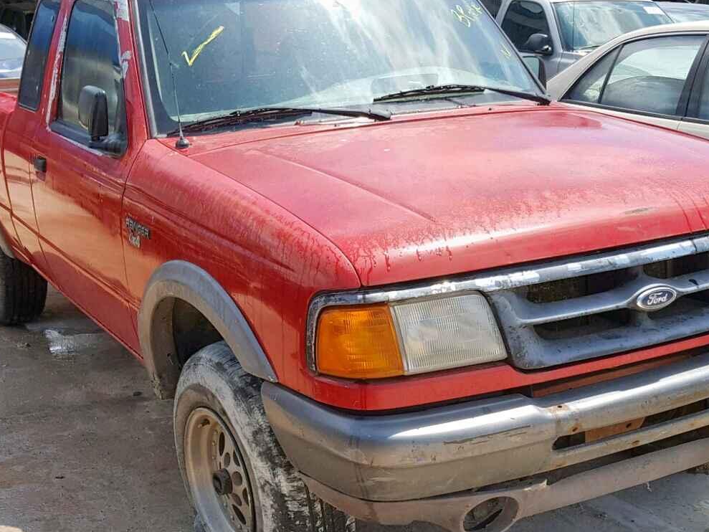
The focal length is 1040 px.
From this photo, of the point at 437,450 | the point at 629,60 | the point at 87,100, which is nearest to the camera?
the point at 437,450

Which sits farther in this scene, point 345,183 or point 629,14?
point 629,14

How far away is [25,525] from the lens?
3.83m

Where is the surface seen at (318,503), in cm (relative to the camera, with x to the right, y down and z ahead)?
(-11, 70, 305)

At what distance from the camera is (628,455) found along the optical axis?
299 cm

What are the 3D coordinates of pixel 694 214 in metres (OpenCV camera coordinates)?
(0.97, -0.15, 2.94)

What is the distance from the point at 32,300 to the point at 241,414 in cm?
354

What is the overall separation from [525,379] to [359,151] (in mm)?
1025

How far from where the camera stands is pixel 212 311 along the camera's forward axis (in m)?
3.05

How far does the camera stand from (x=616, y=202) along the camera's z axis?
113 inches

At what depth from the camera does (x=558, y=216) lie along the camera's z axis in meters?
2.77

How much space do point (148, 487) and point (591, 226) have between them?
2225mm

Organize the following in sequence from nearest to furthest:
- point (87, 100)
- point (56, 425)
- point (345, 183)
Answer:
point (345, 183), point (87, 100), point (56, 425)

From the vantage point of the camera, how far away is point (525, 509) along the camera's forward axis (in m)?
2.80

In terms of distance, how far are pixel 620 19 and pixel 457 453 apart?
1004cm

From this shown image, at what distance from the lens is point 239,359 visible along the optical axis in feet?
9.70

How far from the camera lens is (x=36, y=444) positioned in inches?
180

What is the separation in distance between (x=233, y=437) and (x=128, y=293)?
2.98 feet

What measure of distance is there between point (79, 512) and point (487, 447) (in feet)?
6.48

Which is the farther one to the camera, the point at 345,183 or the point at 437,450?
the point at 345,183

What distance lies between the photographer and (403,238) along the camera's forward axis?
2.64 m

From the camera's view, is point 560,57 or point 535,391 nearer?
point 535,391

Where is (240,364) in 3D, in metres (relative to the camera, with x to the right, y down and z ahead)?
(-0.33, 0.29, 3.05)
